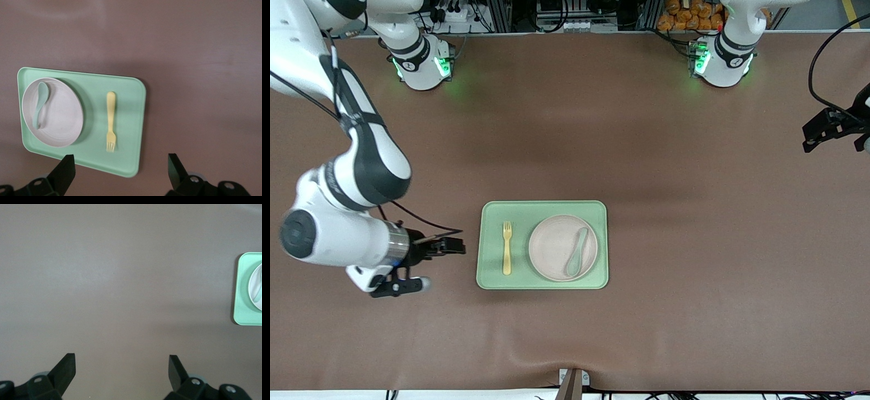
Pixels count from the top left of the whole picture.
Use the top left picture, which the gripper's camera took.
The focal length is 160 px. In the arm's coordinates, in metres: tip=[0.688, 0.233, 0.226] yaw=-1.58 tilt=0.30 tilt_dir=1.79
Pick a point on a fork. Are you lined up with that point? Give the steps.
Fork: at (111, 120)
Where the gripper would land: (153, 107)
Offset right in the image ≈ -0.106 m
Offset up in the image ≈ -0.039 m
Image right, in the arm's axes = (cos(yaw), sin(yaw)) = (cos(-1.58), sin(-1.58)) = (-0.009, -1.000)
Image up, in the arm's axes = (-sin(yaw), cos(yaw)) = (1.000, -0.009)
Move = offset right × image right + offset up × image up = -0.106 × (-0.009, -1.000) + (-0.039) × (1.000, -0.009) = (-0.038, 0.106) m
New position = tip + move = (0.688, 0.233) + (-0.038, 0.106) = (0.650, 0.339) m
Length of the move = √((-0.038)² + 0.106²) = 0.113 m
Lined up (within 0.02 m)? 0.113 ≥ 0.02, so no
